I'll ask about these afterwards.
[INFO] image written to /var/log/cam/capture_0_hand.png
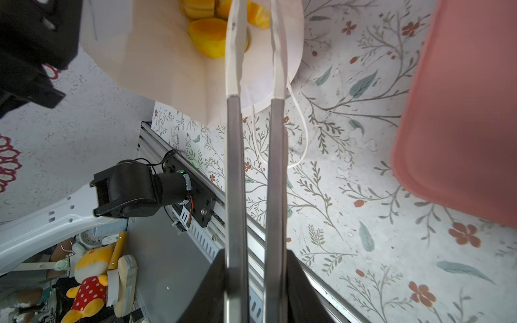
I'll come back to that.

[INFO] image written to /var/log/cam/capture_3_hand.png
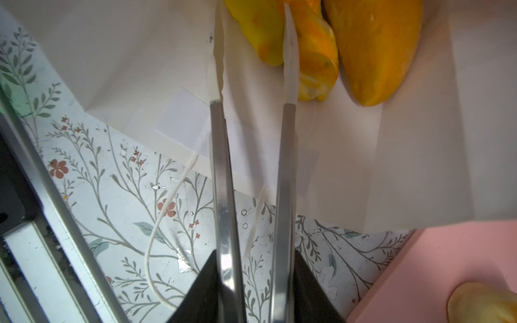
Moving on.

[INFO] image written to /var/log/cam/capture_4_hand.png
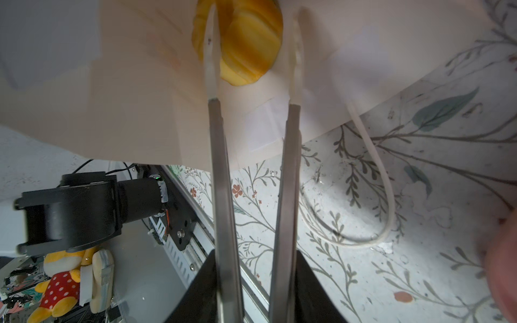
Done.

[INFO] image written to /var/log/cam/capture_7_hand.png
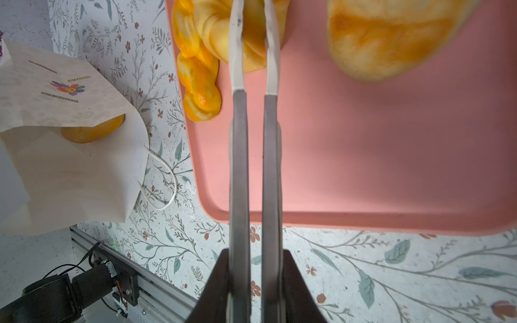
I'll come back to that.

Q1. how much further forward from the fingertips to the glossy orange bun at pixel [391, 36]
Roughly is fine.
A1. 5 cm

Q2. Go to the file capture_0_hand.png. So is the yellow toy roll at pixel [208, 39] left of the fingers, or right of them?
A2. Left

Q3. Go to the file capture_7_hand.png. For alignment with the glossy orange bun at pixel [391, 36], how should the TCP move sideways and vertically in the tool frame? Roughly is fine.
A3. Right by 8 cm, up by 10 cm

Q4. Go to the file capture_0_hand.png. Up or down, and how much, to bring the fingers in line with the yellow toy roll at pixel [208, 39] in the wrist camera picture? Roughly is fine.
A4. Up by 11 cm

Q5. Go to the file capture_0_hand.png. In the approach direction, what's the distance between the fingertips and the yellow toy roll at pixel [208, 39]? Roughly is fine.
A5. 25 cm

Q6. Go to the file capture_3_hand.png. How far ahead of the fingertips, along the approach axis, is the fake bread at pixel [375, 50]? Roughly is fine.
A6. 10 cm

